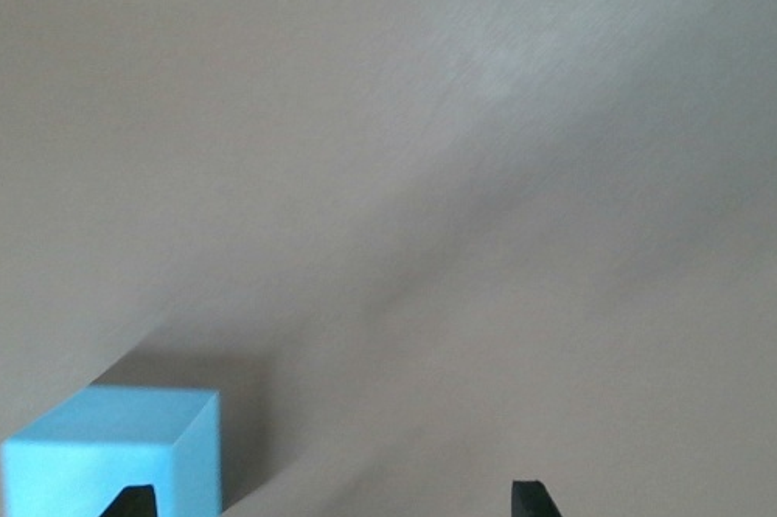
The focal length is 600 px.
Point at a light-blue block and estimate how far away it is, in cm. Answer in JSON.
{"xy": [111, 440], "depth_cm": 21.4}
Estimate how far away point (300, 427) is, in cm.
26.9
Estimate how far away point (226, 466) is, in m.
0.272
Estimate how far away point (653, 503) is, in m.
0.269
